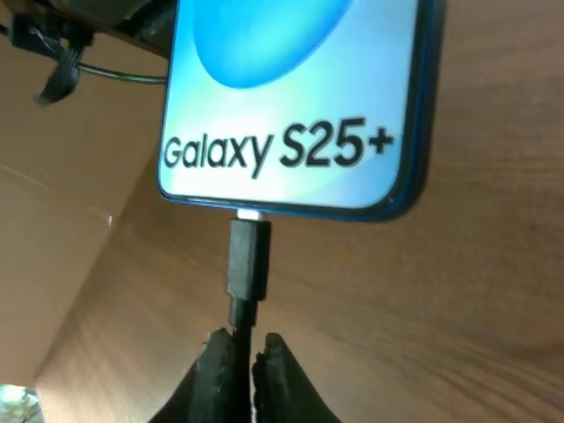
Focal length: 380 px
(1) Depth reading at the point at (109, 139) (centimetres)? Just the number.
Solution: 80.6
(2) Which is the closer of the two, the point at (311, 116) or the point at (145, 216)?
Solution: point at (311, 116)
(3) Is it the point at (496, 303) or the point at (167, 190) that's farther from the camera?
Solution: point at (496, 303)
(4) Under 5.4 centimeters from the camera, the point at (308, 121)? (yes/no)
Solution: no
(5) how far away is the point at (39, 148) from the camera in this shot
Answer in centimetres. Just the number.
Solution: 72.3
(6) How far would I have to move to get from the point at (167, 190) to the point at (39, 148) in a straight line (centimetres)? Just the number.
Solution: 77.8
(7) Work out how far the point at (308, 121) is from the point at (496, 303). Answer in centimetres. Just the number.
Solution: 27.4
